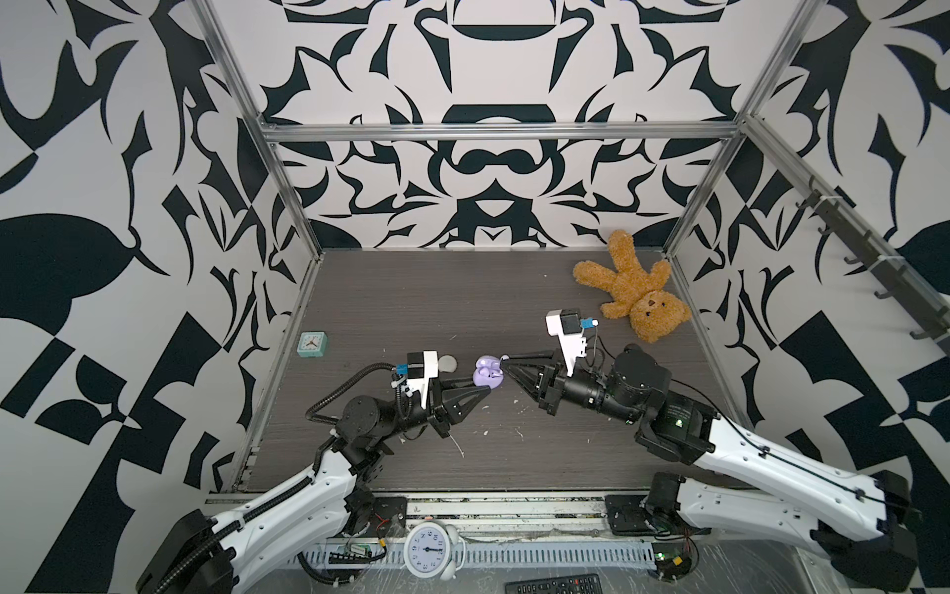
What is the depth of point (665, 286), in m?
1.033
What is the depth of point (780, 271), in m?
0.838
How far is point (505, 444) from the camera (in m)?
0.855
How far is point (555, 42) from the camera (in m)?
0.818
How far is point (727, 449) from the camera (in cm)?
46.6
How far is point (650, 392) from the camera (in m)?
0.465
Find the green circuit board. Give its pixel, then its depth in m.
(673, 560), 0.716 m
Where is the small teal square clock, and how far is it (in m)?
(313, 343), 0.990 m
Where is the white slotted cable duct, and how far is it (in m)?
(477, 554), 0.720 m
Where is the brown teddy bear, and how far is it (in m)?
(655, 314), 0.981 m
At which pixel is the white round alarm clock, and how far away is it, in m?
(431, 549), 0.697 m
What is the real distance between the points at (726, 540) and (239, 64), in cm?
143.4
